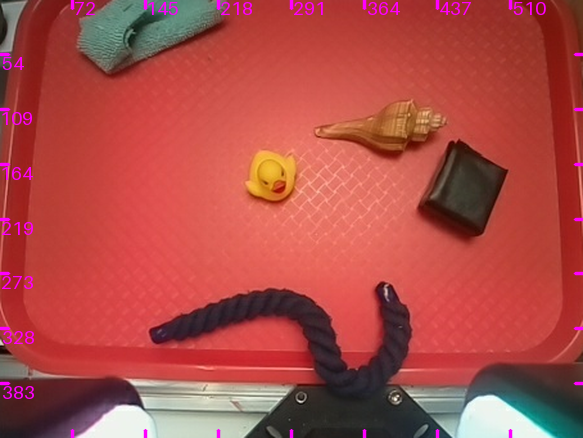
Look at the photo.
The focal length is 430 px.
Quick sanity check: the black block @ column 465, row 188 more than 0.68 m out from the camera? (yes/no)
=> no
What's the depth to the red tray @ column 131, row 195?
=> approximately 0.299 m
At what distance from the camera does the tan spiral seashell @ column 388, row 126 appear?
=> approximately 0.280 m
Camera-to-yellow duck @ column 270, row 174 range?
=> approximately 0.277 m
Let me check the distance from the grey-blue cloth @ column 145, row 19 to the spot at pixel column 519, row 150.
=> approximately 0.283 m
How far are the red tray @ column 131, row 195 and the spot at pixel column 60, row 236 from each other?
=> approximately 0.058 m
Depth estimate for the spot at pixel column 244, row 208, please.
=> approximately 0.295 m
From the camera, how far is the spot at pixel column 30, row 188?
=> approximately 0.301 m
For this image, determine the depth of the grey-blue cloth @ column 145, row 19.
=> approximately 0.309 m
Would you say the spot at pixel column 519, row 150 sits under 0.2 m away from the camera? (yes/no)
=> no
